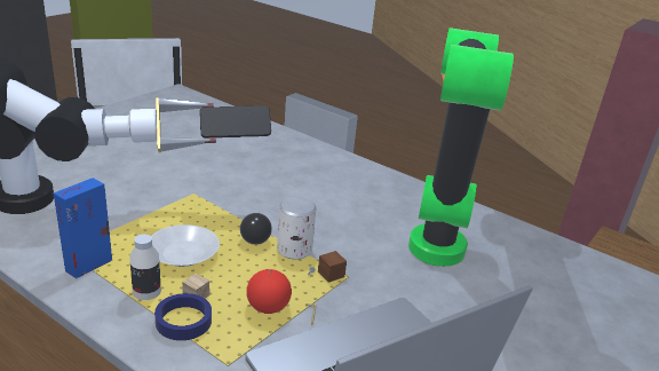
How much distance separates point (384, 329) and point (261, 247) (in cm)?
33.8

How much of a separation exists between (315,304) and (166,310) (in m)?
0.270

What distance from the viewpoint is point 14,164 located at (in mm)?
1321

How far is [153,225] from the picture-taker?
1360mm

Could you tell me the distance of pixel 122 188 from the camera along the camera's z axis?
1486 mm

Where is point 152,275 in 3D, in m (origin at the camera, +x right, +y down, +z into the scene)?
(-0.315, 0.160, 1.125)

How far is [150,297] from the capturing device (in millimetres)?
1144

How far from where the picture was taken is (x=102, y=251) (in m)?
1.207

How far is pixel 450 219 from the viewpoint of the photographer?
1283 mm

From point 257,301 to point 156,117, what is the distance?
450 mm

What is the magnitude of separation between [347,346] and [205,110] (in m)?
0.576

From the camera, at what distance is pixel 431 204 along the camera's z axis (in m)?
1.276

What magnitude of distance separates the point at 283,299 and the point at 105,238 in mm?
370

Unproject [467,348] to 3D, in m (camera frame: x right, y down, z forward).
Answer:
(0.203, 0.240, 0.927)

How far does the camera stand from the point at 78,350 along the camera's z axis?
2.201 metres

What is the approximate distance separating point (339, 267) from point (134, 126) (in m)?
0.492

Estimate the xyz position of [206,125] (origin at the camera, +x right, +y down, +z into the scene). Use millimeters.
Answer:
(-253, -123, 1313)

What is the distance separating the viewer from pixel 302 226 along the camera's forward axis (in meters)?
1.255
